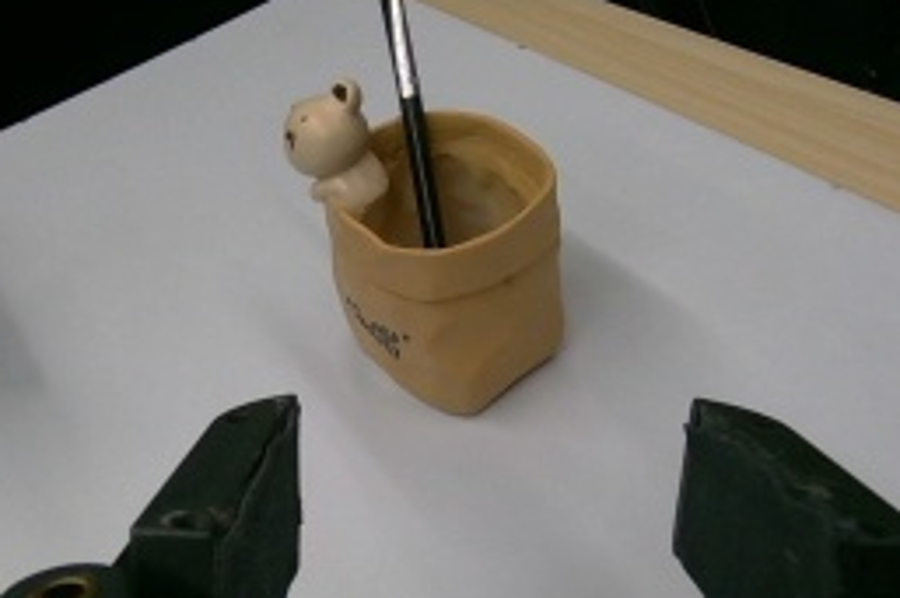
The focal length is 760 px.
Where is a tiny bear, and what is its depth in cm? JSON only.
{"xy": [327, 131], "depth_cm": 22.6}
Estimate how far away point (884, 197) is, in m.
0.336
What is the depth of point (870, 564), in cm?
6.9
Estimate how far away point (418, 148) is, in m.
0.255
